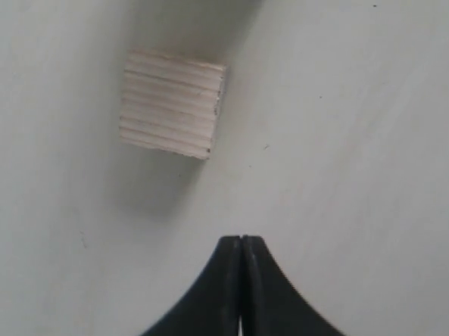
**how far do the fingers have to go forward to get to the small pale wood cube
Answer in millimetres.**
Looks like 91 mm.

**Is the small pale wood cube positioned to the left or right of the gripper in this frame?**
Left, judging by the image.

